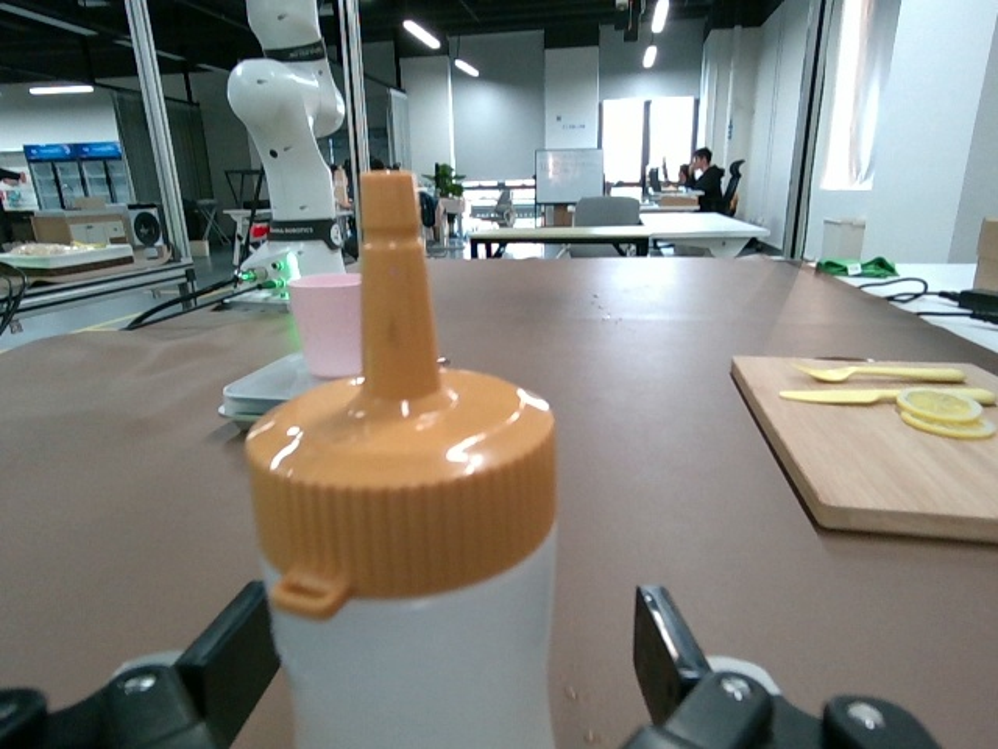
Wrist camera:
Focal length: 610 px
**Question:** With view-space z negative in front of the camera, would the cup or the translucent squeeze bottle @ (403, 476) have a z of greater magnitude? Answer the cup or the translucent squeeze bottle @ (403, 476).
**Answer:** The cup

**Question:** If the camera's far clipping plane were pulled steadily inward, which of the translucent squeeze bottle @ (403, 476) or the cup would get clipped first?
**Answer:** The cup

**Question:** Should a stitched panorama frame go on the right or left edge to reveal more space on the cup's side of the gripper?
**Answer:** Left

**Question:** If a curtain were drawn across the photo starting from the left edge, would the cup be hidden before the centre is?
**Answer:** Yes

**Question:** To drag a selection box from the center of the cup to the center of the translucent squeeze bottle @ (403, 476) in top-origin pixel coordinates, would the y displacement be positive or negative?
**Answer:** Positive

**Question:** Treating the picture as a map oriented with south at the top, which is further south: the cup or the translucent squeeze bottle @ (403, 476)?
**Answer:** The cup

